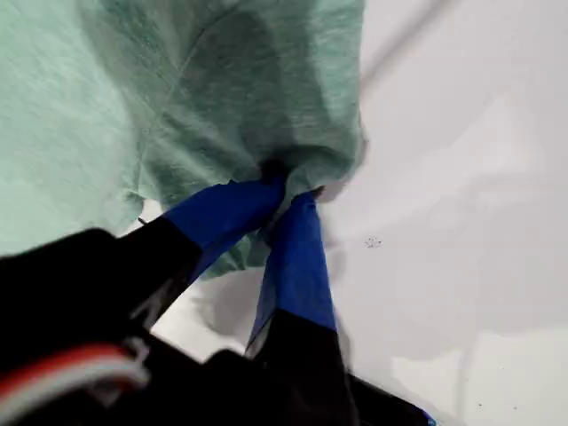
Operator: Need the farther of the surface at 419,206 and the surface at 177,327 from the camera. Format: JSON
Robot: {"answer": "surface at 177,327"}
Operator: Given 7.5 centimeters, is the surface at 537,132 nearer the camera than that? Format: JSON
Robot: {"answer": false}
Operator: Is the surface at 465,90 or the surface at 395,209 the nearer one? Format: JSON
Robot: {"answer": "surface at 465,90"}
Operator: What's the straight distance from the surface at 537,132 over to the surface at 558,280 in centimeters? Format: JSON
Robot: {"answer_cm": 6}
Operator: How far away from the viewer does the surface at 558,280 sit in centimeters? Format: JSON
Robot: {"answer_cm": 17}
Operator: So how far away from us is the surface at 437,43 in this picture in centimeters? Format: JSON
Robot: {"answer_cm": 13}
